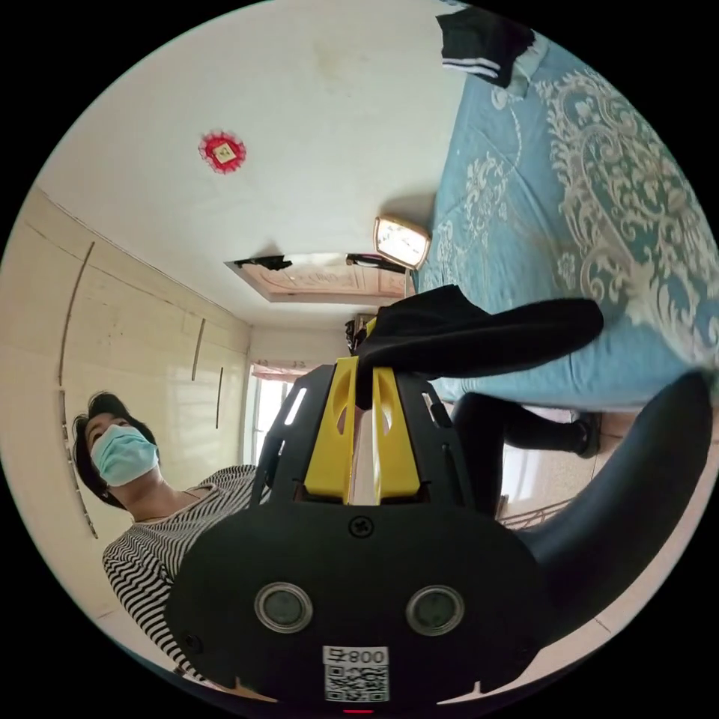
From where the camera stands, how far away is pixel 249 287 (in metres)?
2.56

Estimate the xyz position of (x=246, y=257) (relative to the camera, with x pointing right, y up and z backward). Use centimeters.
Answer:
(-121.0, 111.9, -183.0)

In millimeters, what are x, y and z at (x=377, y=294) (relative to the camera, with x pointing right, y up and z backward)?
(196, 963, -2783)

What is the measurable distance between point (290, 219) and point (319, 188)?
0.40 m

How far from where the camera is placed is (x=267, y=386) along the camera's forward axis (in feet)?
14.36

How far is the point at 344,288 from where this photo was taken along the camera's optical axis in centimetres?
269.7

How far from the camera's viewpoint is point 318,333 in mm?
4103

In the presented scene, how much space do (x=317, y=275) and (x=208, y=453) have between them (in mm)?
3592

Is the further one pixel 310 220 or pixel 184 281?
pixel 184 281

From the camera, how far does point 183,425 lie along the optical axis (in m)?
2.51

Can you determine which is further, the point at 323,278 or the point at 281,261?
the point at 323,278

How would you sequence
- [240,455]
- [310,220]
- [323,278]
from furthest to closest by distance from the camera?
[240,455]
[323,278]
[310,220]

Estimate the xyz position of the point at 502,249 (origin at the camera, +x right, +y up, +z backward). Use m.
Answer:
(0.366, 0.302, -0.432)

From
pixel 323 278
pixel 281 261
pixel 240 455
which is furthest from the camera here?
pixel 240 455

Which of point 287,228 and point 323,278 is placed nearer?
point 287,228

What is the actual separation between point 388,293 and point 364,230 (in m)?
1.34

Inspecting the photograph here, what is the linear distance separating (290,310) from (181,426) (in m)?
2.61

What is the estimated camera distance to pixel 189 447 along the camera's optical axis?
2607 mm

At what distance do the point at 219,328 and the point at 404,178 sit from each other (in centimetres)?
372.4

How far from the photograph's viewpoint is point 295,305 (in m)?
3.14

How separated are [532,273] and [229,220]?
1963 millimetres

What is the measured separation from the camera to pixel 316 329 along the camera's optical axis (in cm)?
412.0

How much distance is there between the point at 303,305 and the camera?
307.7 centimetres
